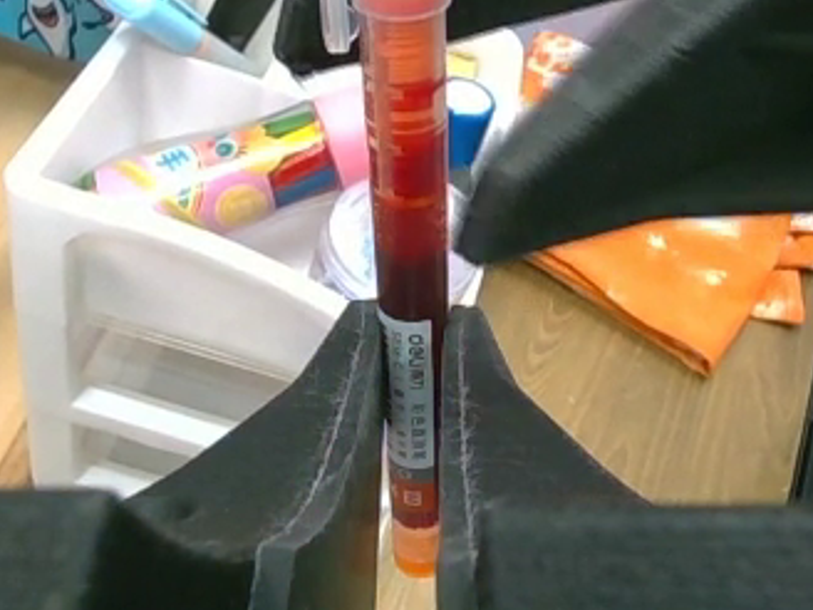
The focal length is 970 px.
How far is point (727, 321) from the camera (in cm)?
71.3
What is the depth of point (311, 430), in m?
0.094
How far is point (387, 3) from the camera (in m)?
0.103
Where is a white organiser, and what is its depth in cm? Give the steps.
Location: (164, 328)
Opposite edges: (13, 252), (305, 272)
Size in pixels = sqrt((305 - 13)^2 + (272 - 252)^2) = 293 px
Real size: about 10.7 cm
Depth = focal length * real size / size in pixels = 970 * 10.7 / 293 = 35.4 cm
